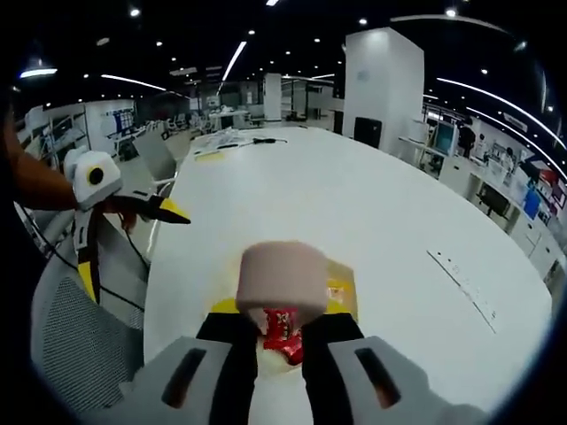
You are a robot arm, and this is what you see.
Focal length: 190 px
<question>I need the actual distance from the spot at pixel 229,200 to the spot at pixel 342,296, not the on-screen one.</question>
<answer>0.385 metres</answer>
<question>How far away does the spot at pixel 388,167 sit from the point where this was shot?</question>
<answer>0.788 metres</answer>
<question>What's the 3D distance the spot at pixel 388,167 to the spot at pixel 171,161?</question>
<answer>1.614 metres</answer>
